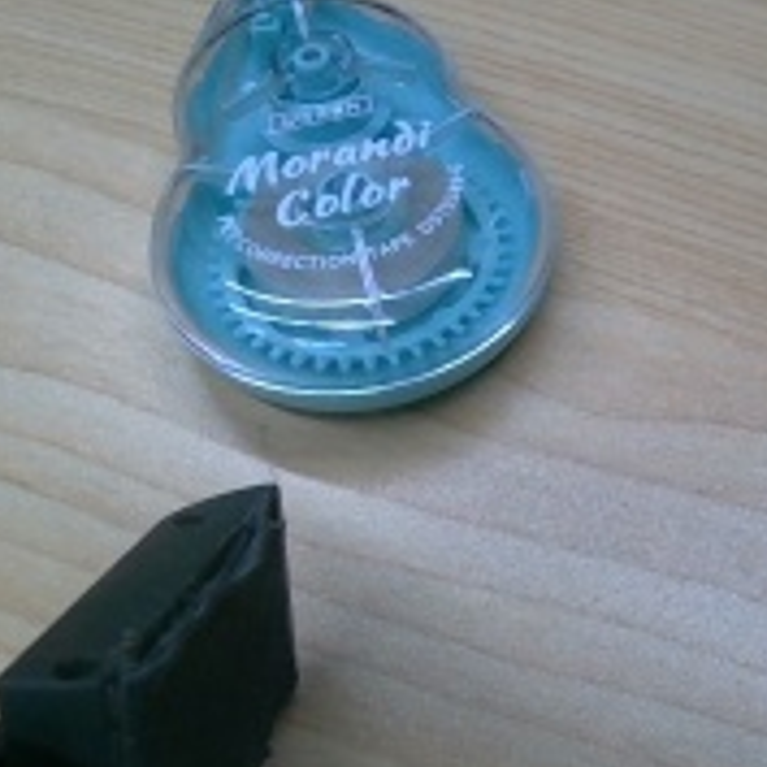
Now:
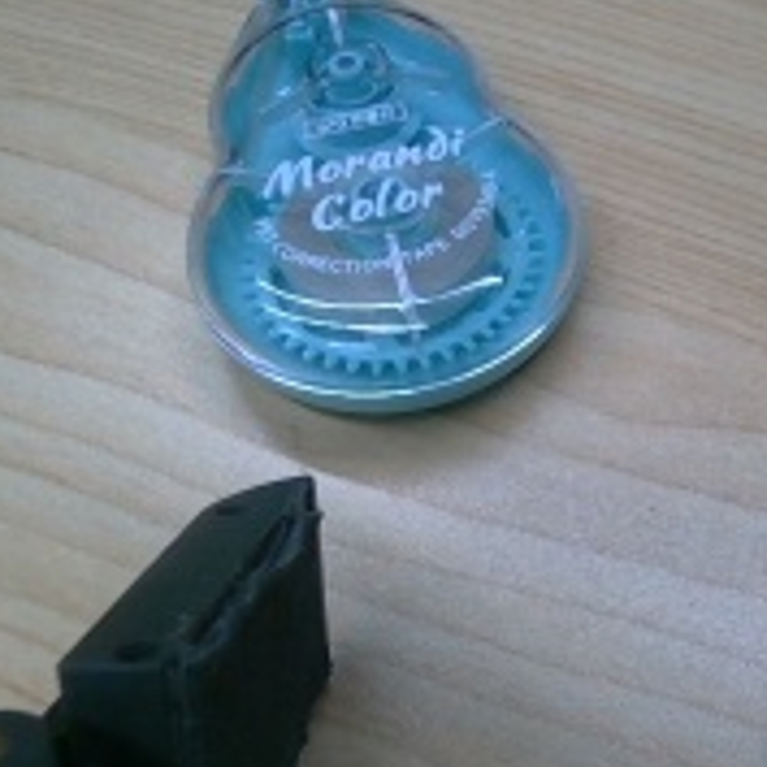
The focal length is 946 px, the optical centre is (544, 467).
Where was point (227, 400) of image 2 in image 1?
[195, 401]
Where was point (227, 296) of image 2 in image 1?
[192, 295]
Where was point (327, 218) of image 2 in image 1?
[291, 214]
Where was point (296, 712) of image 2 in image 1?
[263, 718]
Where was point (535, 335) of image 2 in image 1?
[505, 330]
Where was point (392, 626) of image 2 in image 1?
[362, 627]
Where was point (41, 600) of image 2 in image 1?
[6, 606]
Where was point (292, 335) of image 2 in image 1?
[259, 334]
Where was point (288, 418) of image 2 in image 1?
[256, 417]
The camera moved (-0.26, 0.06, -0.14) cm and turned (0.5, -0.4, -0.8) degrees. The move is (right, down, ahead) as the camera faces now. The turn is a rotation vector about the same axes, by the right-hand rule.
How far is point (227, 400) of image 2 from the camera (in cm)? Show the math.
Match in image 1: (195, 401)
Lens distortion: small
Without the rotation = (195, 401) rotated by (-0.5, 0.4, 0.8) degrees = (204, 405)
Parallax in x = 204 - 227 = -23 px
Pixels from centre = 204 - 544 = -340 px
Depth = (focal length * move right - pixels from centre * move ahead) / parallax = (946 * (-0.26) - (-340) * (-0.14)) / (-23) = (-245.96 - 47.6) / (-23) = -293.56 / (-23) = 12.8 cm
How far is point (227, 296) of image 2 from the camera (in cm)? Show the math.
Match in image 1: (192, 295)
Lens distortion: small
Without the rotation = (192, 295) rotated by (-0.5, 0.4, 0.8) degrees = (202, 299)
Parallax in x = 202 - 227 = -25 px
Pixels from centre = 202 - 544 = -342 px
Depth = (focal length * move right - pixels from centre * move ahead) / parallax = (946 * (-0.26) - (-342) * (-0.14)) / (-25) = (-245.96 - 47.88) / (-25) = -293.84 / (-25) = 11.8 cm
